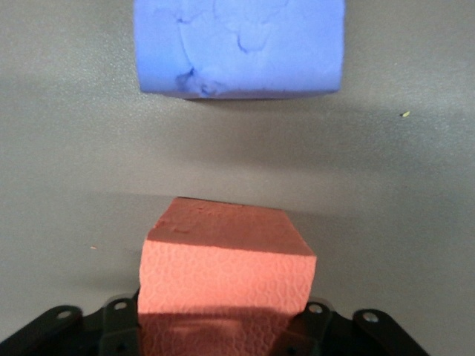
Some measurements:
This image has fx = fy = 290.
Query: I'm trying to aim at the purple-blue cube near (239,44) — tell me the sideways and up/down shift. (Unit: mm) Return JSON. Use signs: + is right and up.
Result: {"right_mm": 10, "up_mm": 109}
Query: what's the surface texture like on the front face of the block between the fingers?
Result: It has a bumpy, pebbled texture, a bit like leather.
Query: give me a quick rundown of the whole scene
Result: A reddish-orange block sits between the gripper's two black fingers at the bottom of the frame. A blue block is at the top, partly cut off by the edge. Both are against a plain grey surface with a couple of tiny specks on it.
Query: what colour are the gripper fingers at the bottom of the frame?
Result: The gripper fingers are black.
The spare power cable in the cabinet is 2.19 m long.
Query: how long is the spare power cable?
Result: The spare power cable is 2.19 m long.
